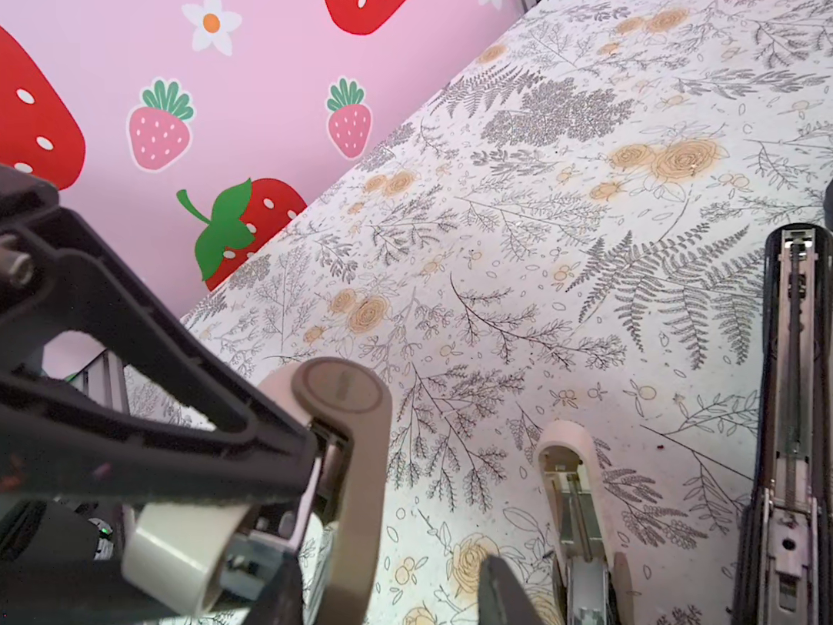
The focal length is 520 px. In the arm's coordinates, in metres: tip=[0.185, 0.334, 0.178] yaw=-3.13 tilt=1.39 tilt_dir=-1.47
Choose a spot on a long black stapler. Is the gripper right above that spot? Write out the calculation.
Long black stapler: pixel (787, 486)
Where the gripper would land: (386, 589)
Error right in the image ≈ 0.100 m
Error up in the image ≈ 0.068 m
Image right, in the arm's axes = (cos(yaw), sin(yaw)) = (cos(-3.13), sin(-3.13)) = (-1.000, -0.012)
Image up, in the arm's axes = (-sin(yaw), cos(yaw)) = (0.012, -1.000)
Move = error right × image right + error up × image up = 0.100 × (-1.000, -0.012) + 0.068 × (0.012, -1.000) = (-0.099, -0.069) m
New position = tip + move = (0.185, 0.334) + (-0.099, -0.069) = (0.086, 0.265) m
Length of the move = √((-0.099)² + (-0.069)²) = 0.121 m
Lined up (within 0.02 m)? 0.121 ≥ 0.02, so no
